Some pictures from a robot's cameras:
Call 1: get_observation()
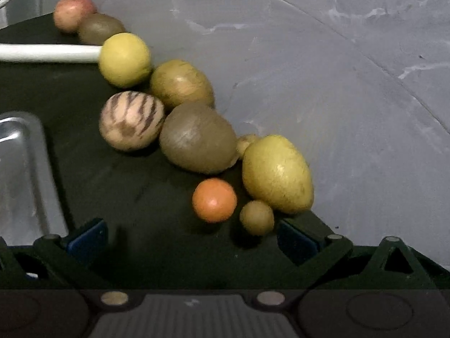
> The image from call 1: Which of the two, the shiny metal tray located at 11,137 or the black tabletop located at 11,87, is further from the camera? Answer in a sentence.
Given the shiny metal tray located at 11,137 and the black tabletop located at 11,87, the farther one from the lens is the black tabletop.
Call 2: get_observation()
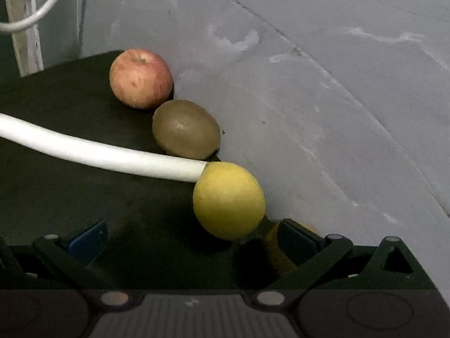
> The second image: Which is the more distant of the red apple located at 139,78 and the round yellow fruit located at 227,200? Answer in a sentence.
From the camera's viewpoint, the farther of the red apple located at 139,78 and the round yellow fruit located at 227,200 is the red apple.
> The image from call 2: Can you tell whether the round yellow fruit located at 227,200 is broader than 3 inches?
no
